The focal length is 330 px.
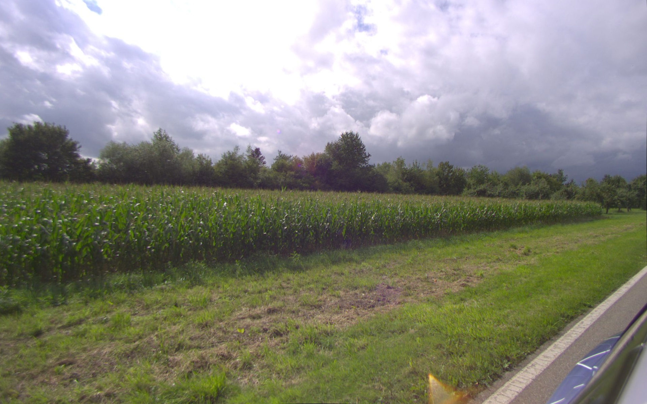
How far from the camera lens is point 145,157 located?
168 feet

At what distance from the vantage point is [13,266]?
6.96 metres

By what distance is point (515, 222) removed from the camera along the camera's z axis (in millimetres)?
20650

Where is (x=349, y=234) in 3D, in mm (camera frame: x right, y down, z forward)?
(1074, 1264, 11940)

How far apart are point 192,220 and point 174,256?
100cm

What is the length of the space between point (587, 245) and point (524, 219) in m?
10.3

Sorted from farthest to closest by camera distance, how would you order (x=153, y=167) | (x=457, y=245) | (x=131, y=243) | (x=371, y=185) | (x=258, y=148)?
(x=258, y=148) → (x=371, y=185) → (x=153, y=167) → (x=457, y=245) → (x=131, y=243)

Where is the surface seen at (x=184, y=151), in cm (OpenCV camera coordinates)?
(-2347, -785, 5822)

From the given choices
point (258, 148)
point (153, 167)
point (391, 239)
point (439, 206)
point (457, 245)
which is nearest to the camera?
point (457, 245)

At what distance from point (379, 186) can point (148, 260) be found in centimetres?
5978

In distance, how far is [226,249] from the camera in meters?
8.63

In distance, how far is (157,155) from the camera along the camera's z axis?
176 feet

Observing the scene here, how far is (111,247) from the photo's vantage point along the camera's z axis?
7.35 m

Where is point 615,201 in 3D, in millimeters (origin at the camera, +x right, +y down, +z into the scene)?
(47906, 548, 54132)

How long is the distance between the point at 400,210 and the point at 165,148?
49.8 m

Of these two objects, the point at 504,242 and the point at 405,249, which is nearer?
the point at 405,249

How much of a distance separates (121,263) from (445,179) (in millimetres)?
74693

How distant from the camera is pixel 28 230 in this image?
6555 mm

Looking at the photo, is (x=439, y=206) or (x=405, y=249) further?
(x=439, y=206)

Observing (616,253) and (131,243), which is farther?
(616,253)

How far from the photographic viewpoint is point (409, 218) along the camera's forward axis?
45.0 feet

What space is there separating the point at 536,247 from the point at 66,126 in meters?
61.5

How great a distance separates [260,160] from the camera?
72963 millimetres
